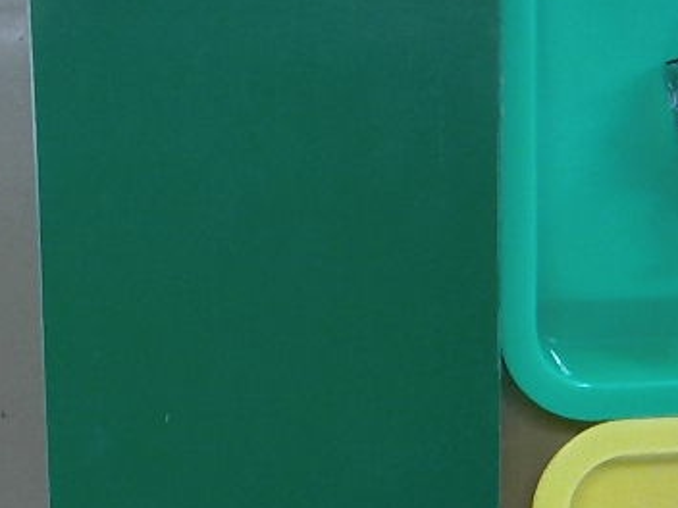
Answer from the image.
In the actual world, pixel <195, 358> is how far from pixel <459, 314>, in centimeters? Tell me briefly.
The distance separating pixel <195, 358> and pixel <459, 314> is roughly 8.6 centimeters.
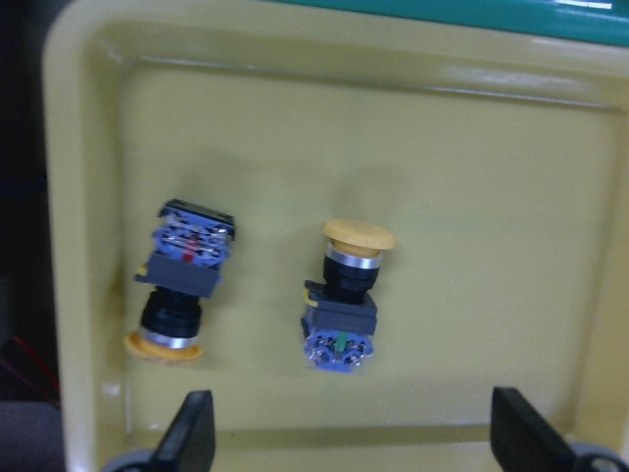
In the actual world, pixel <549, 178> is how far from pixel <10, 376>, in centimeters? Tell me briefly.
The distance separating pixel <549, 178> and pixel <10, 376> is roughly 31.2 centimeters.
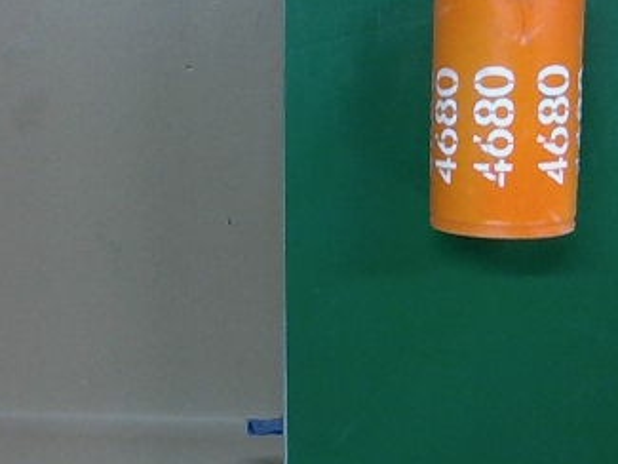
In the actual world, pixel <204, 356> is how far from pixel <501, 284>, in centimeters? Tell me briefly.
The distance separating pixel <204, 356> and pixel <501, 284> is roughly 14.4 centimeters.
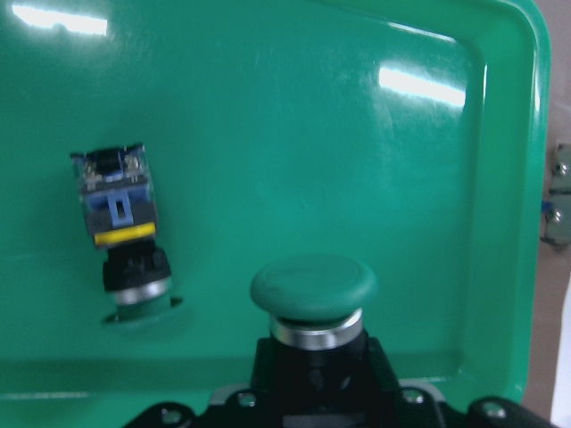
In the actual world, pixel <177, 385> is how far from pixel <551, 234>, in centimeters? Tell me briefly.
The distance separating pixel <177, 385> and pixel <551, 234> is roughly 25.8 centimeters.
